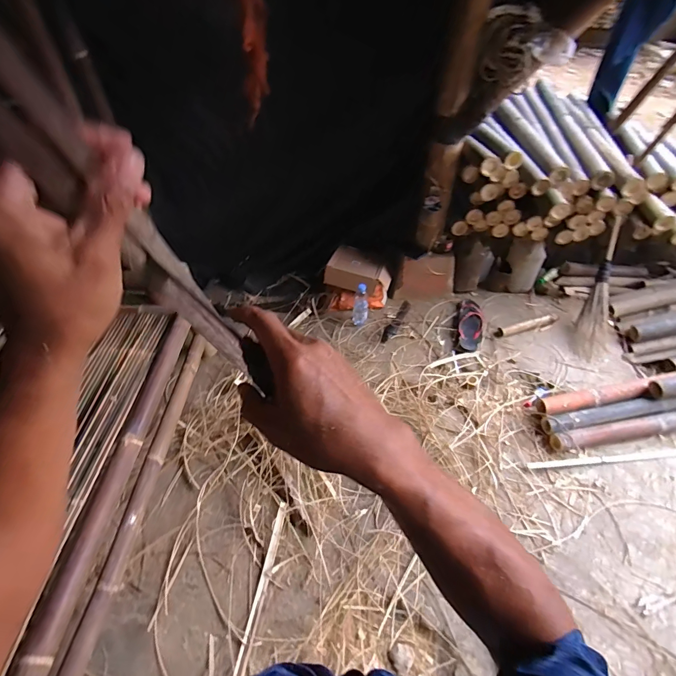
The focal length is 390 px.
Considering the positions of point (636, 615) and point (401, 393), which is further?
point (401, 393)

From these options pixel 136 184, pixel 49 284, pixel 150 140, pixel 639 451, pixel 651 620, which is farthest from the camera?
pixel 150 140

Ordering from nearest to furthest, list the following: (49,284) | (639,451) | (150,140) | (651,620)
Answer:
1. (49,284)
2. (651,620)
3. (639,451)
4. (150,140)

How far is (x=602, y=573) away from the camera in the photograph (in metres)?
1.244

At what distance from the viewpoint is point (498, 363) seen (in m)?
1.741

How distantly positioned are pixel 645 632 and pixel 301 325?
62.73 inches

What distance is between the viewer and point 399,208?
6.438 feet

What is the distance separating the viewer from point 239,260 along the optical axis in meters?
2.029

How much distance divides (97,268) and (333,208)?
185.8 centimetres

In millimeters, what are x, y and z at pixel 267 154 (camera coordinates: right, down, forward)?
(-334, -867, 1860)

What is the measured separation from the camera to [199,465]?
1.473 meters

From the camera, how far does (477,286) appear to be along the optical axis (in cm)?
200.3

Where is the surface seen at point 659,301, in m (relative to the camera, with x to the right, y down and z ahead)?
(1.511, -0.171, 1.850)

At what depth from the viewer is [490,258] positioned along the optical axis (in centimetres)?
192.6

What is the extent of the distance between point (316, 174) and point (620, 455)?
1.753m

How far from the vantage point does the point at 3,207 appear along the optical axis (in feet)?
0.621

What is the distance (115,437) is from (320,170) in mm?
1449

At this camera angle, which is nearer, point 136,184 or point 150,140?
point 136,184

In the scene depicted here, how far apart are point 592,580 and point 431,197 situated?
57.70 inches

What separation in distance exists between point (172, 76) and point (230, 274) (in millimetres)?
862

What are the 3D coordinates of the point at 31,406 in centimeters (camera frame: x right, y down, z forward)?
(-17.4, 3.9, 22.3)

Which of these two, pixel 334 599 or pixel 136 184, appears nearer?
pixel 136 184

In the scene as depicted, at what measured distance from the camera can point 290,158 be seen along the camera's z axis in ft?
6.161
